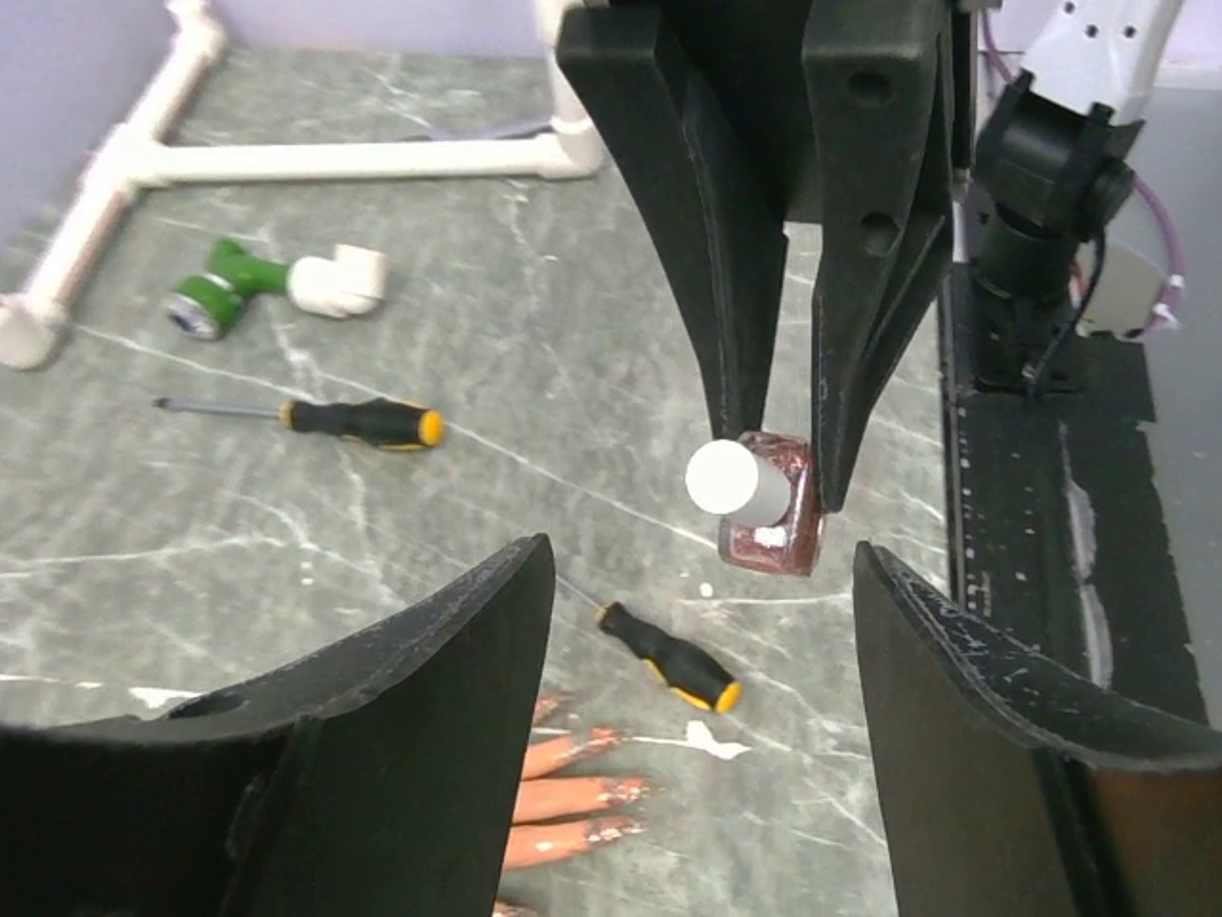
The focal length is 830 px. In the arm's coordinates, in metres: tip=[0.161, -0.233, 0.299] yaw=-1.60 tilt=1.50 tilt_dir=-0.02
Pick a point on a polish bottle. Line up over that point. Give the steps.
Polish bottle: pixel (753, 486)
Going straight down, the gripper lands at: (751, 854)
Offset right in the image ≈ 0.008 m
Offset up in the image ≈ 0.022 m
Image right, in the arm's axes = (cos(yaw), sin(yaw)) = (cos(-1.60), sin(-1.60)) = (-0.029, -1.000)
Image up, in the arm's axes = (-sin(yaw), cos(yaw)) = (1.000, -0.029)
Move = offset right · image right + offset up · image up = 0.008 · (-0.029, -1.000) + 0.022 · (1.000, -0.029) = (0.022, -0.009) m
Target = tip + move = (0.161, -0.233) + (0.022, -0.009) = (0.183, -0.242) m
Length of the move = √(0.022² + (-0.009)²) = 0.024 m
Lined up before the move (within 0.02 m)? 0.024 ≥ 0.02, so no
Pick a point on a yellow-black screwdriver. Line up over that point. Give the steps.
Yellow-black screwdriver: pixel (680, 663)
Going straight down, the gripper lands at: (751, 854)
Offset right in the image ≈ -0.034 m
Offset up in the image ≈ 0.084 m
Image right, in the arm's axes = (cos(yaw), sin(yaw)) = (cos(-1.60), sin(-1.60)) = (-0.029, -1.000)
Image up, in the arm's axes = (-sin(yaw), cos(yaw)) = (1.000, -0.029)
Move = offset right · image right + offset up · image up = -0.034 · (-0.029, -1.000) + 0.084 · (1.000, -0.029) = (0.085, 0.032) m
Target = tip + move = (0.161, -0.233) + (0.085, 0.032) = (0.246, -0.201) m
Length of the move = √(0.085² + 0.032²) = 0.091 m
Lined up before the move (within 0.02 m)? 0.091 ≥ 0.02, so no
